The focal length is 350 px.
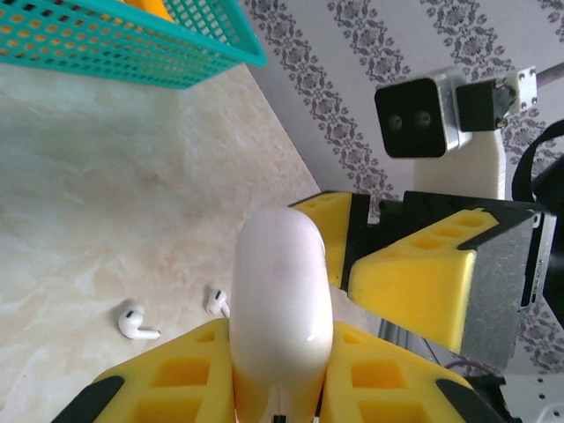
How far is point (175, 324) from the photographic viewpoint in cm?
27.3

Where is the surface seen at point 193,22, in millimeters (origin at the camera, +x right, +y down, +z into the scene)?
(-102, -237, 425)

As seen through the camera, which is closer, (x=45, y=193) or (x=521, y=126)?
(x=45, y=193)

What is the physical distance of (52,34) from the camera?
0.233 metres

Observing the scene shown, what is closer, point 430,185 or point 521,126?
point 430,185

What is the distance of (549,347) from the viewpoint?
631 millimetres

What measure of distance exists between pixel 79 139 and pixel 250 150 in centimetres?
26.4

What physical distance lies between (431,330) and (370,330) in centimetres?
47.7

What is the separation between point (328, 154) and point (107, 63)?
0.497 m

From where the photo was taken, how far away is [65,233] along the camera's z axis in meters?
0.236

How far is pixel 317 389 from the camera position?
6.7 centimetres

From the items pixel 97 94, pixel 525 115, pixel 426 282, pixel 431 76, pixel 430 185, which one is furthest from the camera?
pixel 525 115

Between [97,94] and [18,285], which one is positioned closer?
[18,285]

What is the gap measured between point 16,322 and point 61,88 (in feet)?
0.641

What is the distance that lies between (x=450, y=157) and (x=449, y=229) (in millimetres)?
71

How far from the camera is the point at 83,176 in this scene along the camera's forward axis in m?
0.266

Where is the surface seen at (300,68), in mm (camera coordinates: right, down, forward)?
(50, -296, 700)

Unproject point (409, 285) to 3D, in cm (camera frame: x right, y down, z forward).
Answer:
(4.4, 2.3, 11.5)

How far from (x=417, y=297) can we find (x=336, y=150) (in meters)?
0.629

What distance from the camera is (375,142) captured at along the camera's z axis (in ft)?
2.244

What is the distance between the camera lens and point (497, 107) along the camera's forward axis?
0.517 ft

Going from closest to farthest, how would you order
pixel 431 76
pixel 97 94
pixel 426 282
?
pixel 426 282 → pixel 431 76 → pixel 97 94

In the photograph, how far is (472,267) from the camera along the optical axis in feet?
0.363
